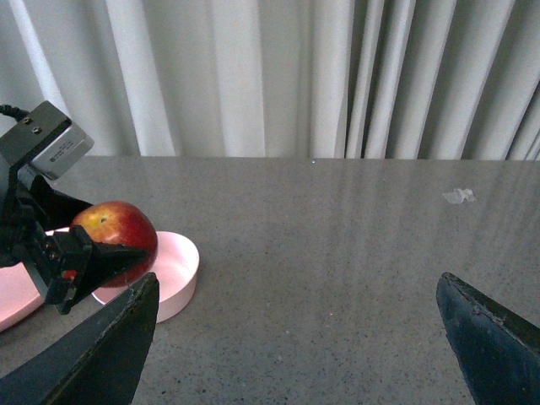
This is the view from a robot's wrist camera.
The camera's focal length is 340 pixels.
[INFO] farther target (the point at (380, 119), the point at (261, 358)): The point at (380, 119).
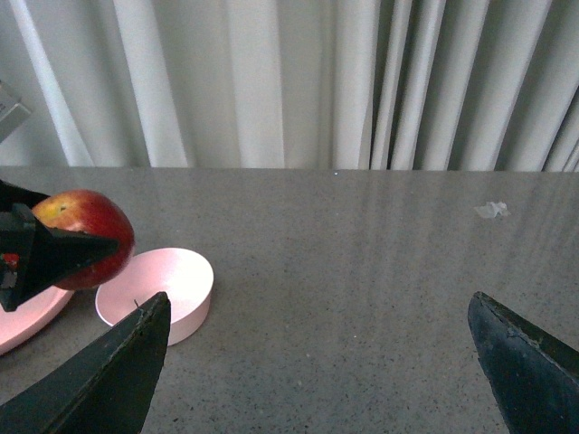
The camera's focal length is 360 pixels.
[INFO] farther target (the point at (32, 274), the point at (411, 322)): The point at (411, 322).
